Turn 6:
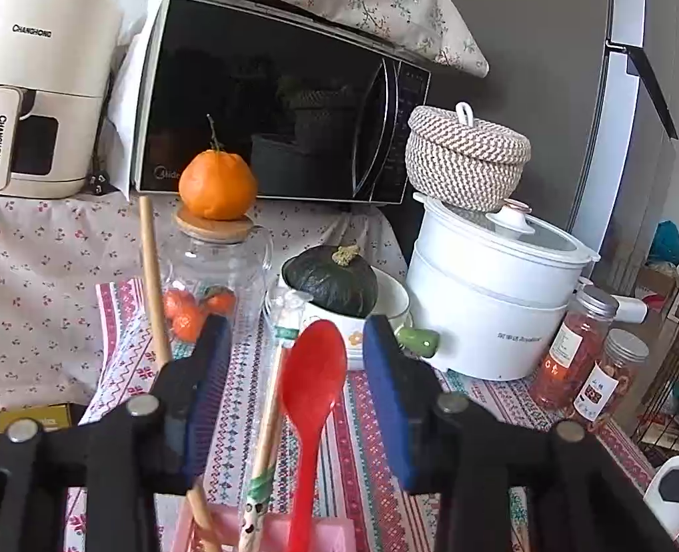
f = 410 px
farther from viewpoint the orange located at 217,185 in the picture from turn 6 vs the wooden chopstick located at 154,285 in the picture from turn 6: the orange
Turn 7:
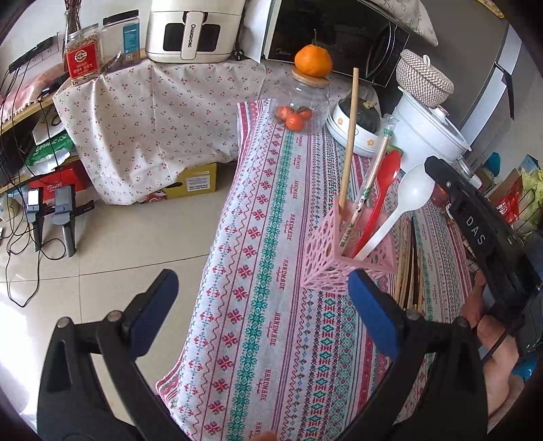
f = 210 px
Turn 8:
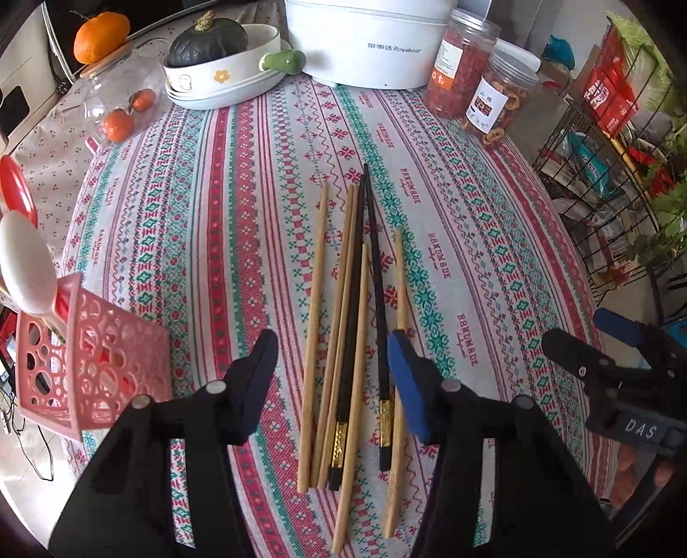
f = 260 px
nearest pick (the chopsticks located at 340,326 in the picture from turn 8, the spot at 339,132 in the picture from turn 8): the chopsticks located at 340,326 in the picture from turn 8
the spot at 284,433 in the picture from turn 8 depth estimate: 14.5 cm
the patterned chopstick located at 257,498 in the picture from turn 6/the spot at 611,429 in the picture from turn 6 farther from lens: the spot at 611,429 in the picture from turn 6
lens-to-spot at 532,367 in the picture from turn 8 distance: 16.1 cm
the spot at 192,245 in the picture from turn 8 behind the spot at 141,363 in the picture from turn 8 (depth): 6.9 cm
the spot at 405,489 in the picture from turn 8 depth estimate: 12.9 cm
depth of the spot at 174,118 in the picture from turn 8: 25.4 cm
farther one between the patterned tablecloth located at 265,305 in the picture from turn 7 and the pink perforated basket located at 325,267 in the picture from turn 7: the patterned tablecloth
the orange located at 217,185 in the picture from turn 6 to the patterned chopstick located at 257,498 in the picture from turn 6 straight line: 29.8 cm
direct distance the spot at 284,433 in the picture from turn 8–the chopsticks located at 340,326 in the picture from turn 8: 8.2 cm
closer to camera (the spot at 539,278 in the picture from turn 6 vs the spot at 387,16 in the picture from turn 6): the spot at 539,278 in the picture from turn 6
